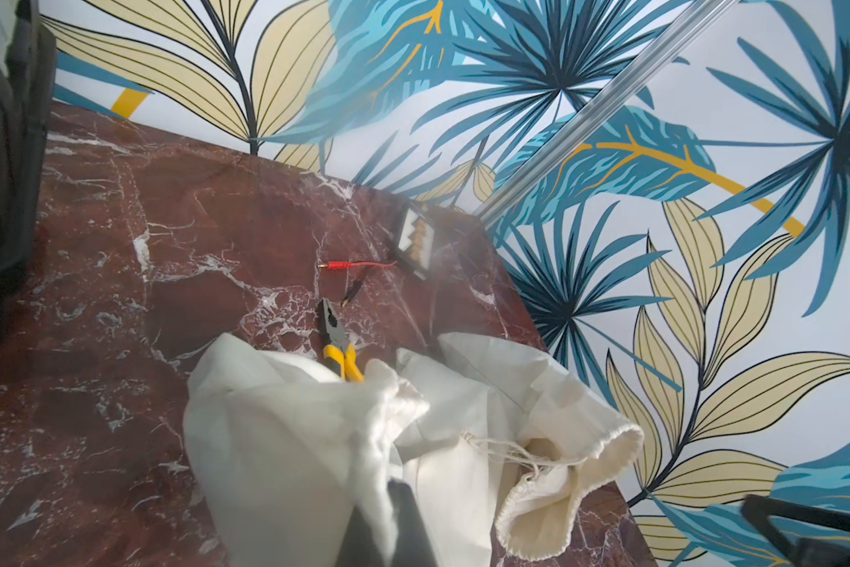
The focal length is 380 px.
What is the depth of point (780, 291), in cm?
53.3
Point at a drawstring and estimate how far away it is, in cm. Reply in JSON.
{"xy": [518, 455], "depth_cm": 33.5}
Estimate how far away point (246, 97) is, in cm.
45.0
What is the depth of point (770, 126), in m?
0.545
